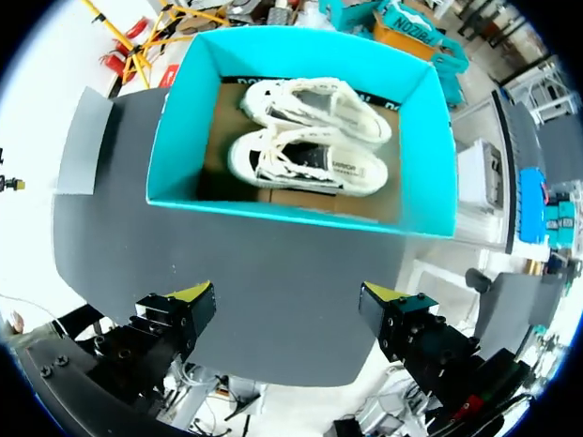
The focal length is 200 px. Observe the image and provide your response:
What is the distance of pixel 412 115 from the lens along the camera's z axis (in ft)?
0.94

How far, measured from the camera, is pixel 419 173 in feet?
0.95

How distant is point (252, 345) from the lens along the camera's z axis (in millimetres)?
356

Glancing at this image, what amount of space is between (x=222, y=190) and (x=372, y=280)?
33.2 cm

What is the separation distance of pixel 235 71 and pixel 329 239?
371 mm

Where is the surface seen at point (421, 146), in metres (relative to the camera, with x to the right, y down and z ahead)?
(0.227, -0.124, 0.274)

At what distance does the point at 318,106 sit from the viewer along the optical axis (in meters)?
0.28

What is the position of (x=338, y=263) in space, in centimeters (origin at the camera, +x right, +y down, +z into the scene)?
(8.7, 8.4, 35.4)

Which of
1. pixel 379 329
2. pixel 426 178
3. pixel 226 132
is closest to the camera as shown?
pixel 379 329

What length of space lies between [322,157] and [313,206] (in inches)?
4.17

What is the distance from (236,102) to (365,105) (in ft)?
0.80

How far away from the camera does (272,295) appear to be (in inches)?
13.93

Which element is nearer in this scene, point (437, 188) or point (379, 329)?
point (379, 329)

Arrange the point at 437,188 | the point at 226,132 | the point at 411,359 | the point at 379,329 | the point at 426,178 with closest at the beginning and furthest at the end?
the point at 411,359 < the point at 379,329 < the point at 437,188 < the point at 426,178 < the point at 226,132

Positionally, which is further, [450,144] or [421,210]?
[421,210]

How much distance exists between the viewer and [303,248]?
0.35 meters

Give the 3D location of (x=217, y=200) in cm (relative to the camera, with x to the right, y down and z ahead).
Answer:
(-13.3, -3.3, 34.0)

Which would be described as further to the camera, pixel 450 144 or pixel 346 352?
pixel 346 352

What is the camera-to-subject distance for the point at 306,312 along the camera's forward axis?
35.6 cm

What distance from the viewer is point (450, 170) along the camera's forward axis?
213 millimetres

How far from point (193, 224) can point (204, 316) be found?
29.0cm

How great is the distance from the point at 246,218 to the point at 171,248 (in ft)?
0.57

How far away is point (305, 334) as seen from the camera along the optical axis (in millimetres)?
357
